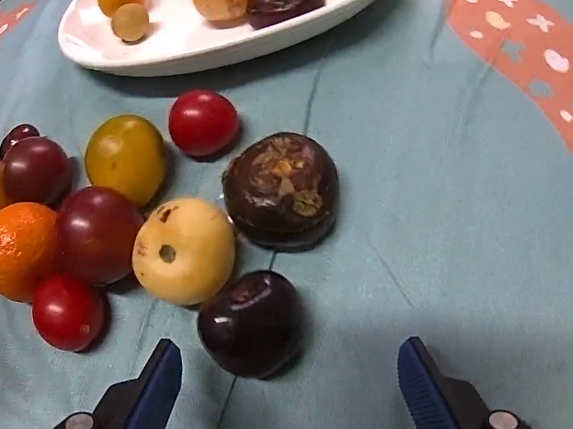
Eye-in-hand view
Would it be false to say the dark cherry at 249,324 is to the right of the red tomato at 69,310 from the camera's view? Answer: no
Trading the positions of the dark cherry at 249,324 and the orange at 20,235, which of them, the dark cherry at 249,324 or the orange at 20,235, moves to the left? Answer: the dark cherry
